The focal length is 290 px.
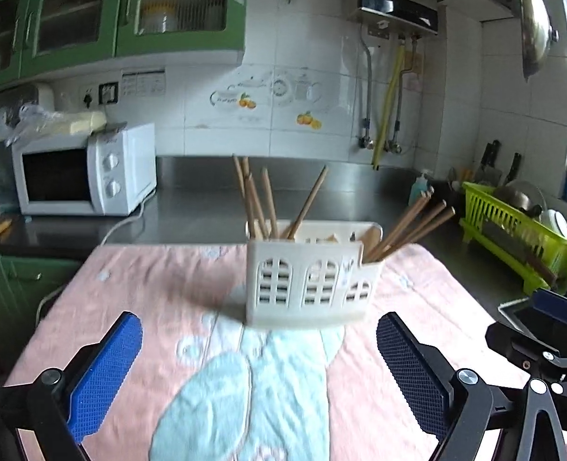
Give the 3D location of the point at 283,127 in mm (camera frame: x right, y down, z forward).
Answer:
(4, -401, 1094)

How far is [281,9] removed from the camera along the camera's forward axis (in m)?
0.888

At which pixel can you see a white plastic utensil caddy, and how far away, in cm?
[306, 285], 38.6 cm

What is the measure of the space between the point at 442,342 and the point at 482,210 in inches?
21.34

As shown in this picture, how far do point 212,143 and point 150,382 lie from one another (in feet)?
3.097

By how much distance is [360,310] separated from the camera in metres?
0.429

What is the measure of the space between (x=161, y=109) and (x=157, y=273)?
751 millimetres

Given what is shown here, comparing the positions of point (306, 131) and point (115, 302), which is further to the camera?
point (306, 131)

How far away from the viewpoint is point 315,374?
0.340 meters

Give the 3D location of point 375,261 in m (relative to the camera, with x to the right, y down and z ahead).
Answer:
(0.132, 0.044, 0.402)

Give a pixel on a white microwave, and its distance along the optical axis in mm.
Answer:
(82, 172), 680 mm

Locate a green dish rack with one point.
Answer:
(527, 234)

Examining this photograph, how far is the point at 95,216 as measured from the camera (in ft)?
2.474

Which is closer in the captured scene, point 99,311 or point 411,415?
point 411,415

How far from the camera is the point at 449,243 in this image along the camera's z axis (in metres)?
0.811

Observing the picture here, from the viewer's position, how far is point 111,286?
0.447 metres

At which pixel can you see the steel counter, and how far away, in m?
[200, 209], 0.877 m

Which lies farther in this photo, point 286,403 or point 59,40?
point 59,40

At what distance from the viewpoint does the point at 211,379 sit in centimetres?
31.3

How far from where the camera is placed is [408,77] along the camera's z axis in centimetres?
105.2

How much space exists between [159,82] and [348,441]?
1172 millimetres
